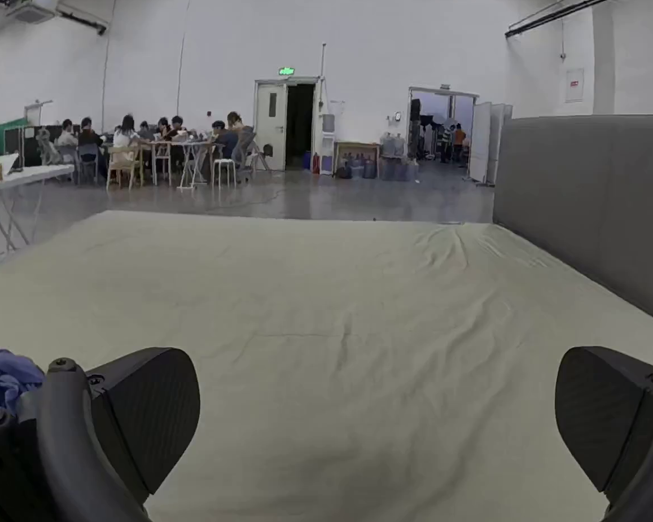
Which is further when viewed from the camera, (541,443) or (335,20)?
(335,20)

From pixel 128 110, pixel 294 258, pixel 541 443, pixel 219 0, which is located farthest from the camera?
pixel 128 110

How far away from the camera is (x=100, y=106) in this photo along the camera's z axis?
259.19 inches

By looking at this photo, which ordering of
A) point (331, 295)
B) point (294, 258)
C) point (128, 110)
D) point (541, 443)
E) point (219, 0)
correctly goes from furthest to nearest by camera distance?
point (128, 110), point (219, 0), point (294, 258), point (331, 295), point (541, 443)

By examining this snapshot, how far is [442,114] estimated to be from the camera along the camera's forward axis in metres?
6.975

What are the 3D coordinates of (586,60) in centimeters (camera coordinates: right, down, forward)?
(602.6, -448.7, 470.9)

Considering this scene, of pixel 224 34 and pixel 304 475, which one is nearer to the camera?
pixel 304 475

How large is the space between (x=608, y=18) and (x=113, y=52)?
41.728 feet

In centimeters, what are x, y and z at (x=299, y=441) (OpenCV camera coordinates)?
(-4.2, 23.9, 38.8)

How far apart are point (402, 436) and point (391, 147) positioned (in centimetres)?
676.0

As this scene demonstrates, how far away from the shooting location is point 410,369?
516 millimetres

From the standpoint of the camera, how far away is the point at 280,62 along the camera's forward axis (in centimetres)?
623.6

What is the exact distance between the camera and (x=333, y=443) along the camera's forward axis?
1.263 ft

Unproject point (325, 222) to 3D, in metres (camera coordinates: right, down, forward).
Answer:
(-0.003, -0.162, 1.360)

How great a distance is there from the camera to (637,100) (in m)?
4.046

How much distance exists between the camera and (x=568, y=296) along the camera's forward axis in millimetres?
679

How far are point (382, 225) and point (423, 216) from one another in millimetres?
2606

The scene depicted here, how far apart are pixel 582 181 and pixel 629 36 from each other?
26.597ft

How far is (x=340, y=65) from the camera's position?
622.3 centimetres

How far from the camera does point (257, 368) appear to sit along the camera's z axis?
20.64 inches

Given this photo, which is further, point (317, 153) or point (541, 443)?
point (317, 153)

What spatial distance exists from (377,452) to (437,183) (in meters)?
6.578

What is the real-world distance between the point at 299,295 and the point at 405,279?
288 mm
